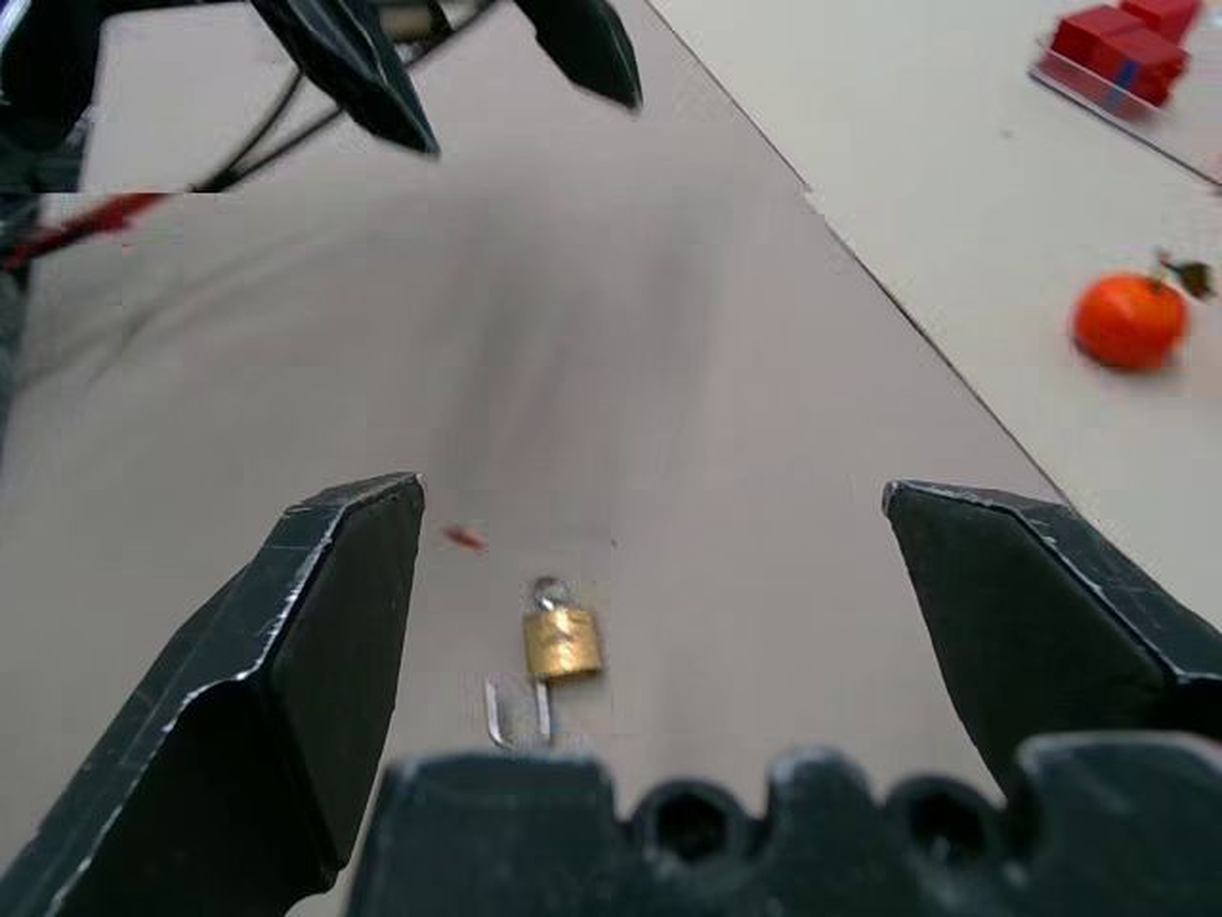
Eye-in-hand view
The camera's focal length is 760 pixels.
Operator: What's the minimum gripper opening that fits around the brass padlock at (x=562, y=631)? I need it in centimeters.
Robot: 2.2 centimeters
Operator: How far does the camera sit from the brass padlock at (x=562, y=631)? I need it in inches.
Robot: 9.3 inches
